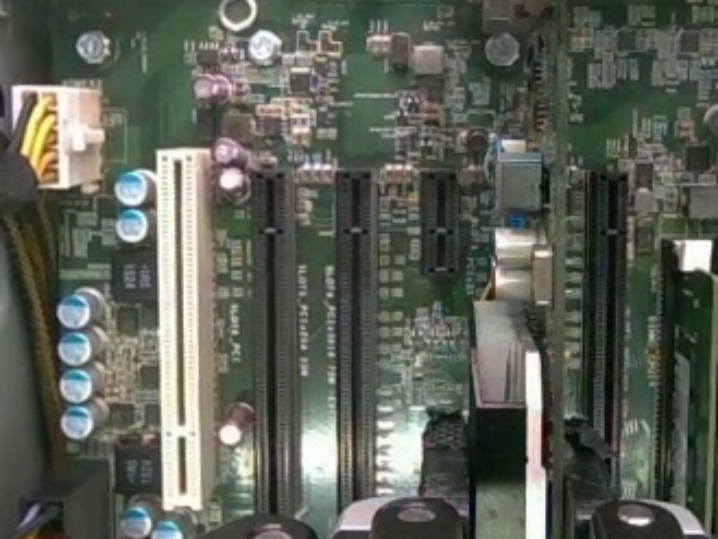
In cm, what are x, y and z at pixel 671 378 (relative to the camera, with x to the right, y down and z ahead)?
(7.9, 2.8, 21.4)

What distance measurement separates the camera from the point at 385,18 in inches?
8.16

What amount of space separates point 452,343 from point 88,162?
0.321 ft

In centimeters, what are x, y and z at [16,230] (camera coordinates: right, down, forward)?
(-7.9, -1.0, 21.2)

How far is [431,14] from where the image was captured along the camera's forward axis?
206 millimetres

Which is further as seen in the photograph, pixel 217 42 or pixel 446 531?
pixel 217 42

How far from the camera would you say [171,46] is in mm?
213

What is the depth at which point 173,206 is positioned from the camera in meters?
0.209

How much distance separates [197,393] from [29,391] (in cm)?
4.4

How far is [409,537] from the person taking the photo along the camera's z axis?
0.102m

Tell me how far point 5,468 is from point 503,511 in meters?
0.135

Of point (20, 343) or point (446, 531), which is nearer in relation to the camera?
point (446, 531)

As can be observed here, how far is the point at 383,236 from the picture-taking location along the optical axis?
21.6cm

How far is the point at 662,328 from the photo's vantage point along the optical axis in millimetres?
212

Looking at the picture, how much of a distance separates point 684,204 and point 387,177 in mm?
75

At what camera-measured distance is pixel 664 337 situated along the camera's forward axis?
0.212 m

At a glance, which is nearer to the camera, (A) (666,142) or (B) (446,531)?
(B) (446,531)

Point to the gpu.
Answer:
[503, 411]
